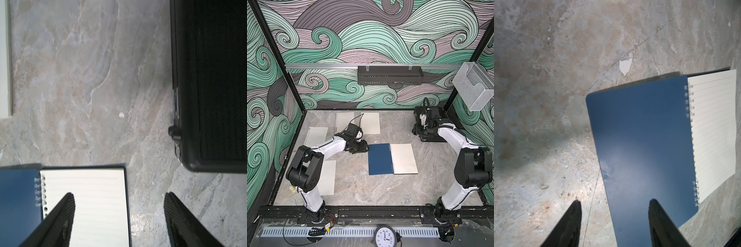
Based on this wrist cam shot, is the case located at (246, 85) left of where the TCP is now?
no
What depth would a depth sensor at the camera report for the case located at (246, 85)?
roughly 13.5 cm
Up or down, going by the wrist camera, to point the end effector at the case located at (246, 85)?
up
